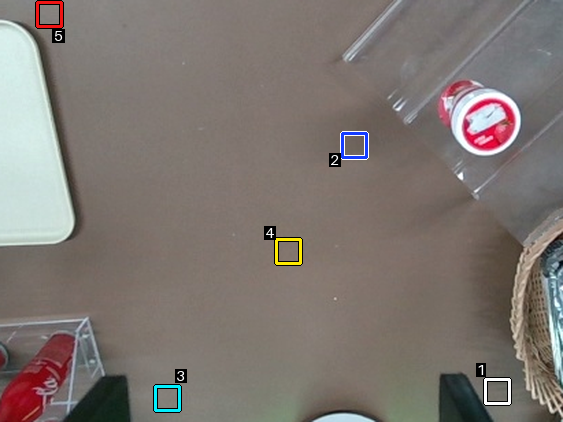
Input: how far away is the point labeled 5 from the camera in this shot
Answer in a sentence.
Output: The point labeled 5 sits about 23.4 inches away.
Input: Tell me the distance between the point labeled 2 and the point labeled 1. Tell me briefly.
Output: Just about 16.1 inches.
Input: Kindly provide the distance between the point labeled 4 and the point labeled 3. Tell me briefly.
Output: About 11.1 inches apart.
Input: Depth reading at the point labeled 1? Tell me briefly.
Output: Roughly 29.4 inches.
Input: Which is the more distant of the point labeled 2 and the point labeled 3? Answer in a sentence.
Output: That's the point labeled 3.
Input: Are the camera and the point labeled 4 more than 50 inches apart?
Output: No.
